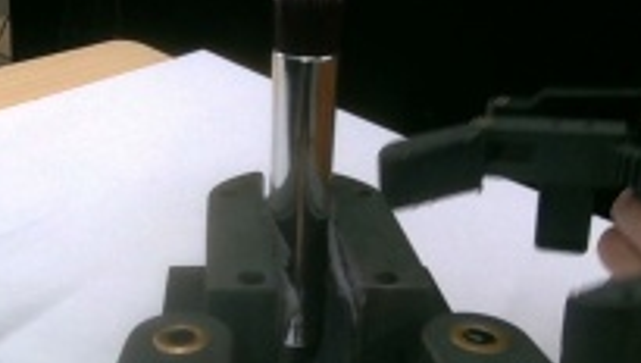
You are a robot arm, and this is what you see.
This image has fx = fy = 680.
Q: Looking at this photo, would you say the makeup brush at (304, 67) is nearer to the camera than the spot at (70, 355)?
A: Yep
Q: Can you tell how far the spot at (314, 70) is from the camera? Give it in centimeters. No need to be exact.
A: 8
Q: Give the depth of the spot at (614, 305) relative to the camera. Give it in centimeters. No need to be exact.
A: 15
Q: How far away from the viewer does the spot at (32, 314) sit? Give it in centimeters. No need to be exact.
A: 30
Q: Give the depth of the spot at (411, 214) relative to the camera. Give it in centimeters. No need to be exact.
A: 46
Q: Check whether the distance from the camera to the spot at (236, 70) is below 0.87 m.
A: Yep
